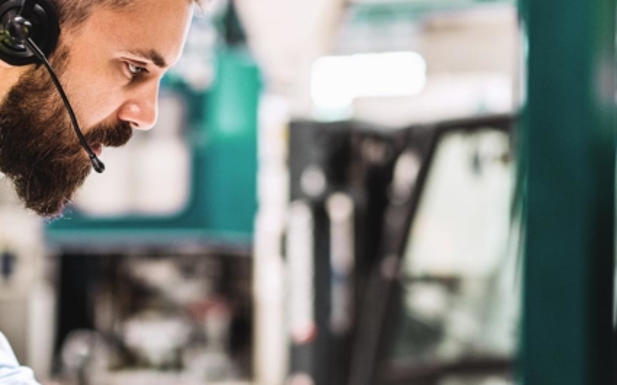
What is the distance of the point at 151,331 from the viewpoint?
800 centimetres

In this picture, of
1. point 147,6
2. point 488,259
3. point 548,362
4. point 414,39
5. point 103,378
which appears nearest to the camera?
point 548,362

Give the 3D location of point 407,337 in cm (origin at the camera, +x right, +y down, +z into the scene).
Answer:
(38, 56, 540)

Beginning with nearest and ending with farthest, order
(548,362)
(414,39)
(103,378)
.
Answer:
(548,362), (103,378), (414,39)

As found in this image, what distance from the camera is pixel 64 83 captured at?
1669 mm

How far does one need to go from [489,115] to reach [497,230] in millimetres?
481

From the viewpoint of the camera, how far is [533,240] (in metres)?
0.91

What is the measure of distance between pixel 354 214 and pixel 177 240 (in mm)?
2044

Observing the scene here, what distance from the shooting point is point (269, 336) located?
8.12 metres

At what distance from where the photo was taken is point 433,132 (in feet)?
18.3

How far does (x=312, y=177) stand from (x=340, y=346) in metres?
0.78

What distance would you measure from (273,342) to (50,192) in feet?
20.8

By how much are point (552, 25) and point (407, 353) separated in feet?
14.8

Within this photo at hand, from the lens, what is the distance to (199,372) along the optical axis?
791cm

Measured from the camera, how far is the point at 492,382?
17.3 feet

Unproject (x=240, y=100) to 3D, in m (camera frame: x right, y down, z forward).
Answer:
(-0.39, -0.52, 8.01)

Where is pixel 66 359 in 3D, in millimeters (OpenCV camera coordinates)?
(-1382, 951, 7929)

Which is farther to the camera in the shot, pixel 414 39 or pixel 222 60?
pixel 414 39

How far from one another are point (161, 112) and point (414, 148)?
2567mm

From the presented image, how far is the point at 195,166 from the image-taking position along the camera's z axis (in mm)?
7887

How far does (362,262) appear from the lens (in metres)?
6.08

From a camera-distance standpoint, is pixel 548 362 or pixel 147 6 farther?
pixel 147 6

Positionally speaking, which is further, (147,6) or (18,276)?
(18,276)
